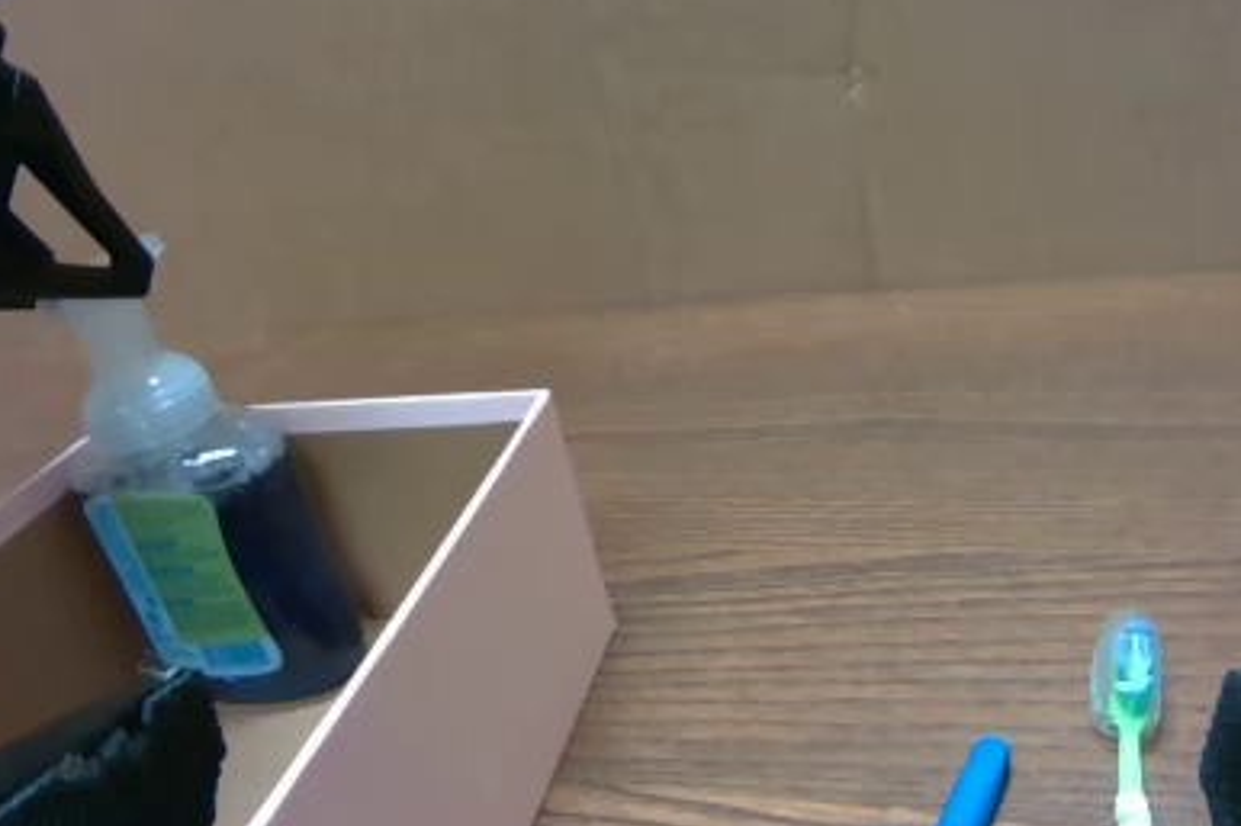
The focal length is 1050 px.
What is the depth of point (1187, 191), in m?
0.56
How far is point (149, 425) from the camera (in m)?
0.35
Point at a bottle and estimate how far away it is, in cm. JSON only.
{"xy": [181, 470], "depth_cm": 35.3}
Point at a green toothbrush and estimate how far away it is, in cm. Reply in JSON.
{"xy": [1126, 654], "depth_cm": 31.2}
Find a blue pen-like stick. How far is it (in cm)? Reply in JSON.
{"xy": [982, 776], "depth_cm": 29.5}
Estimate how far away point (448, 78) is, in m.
0.64
